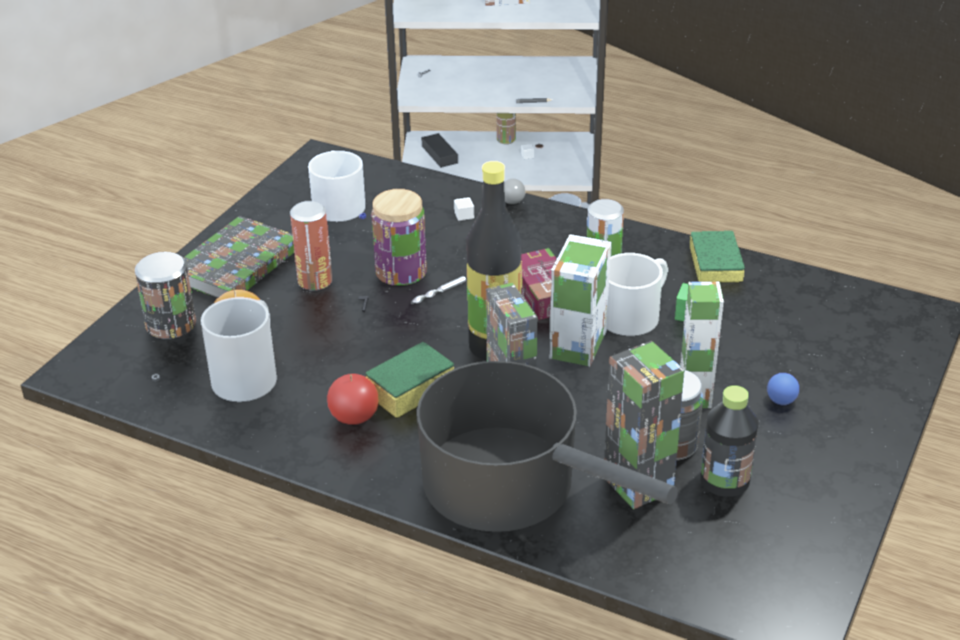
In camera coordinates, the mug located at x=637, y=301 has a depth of 7 ft.
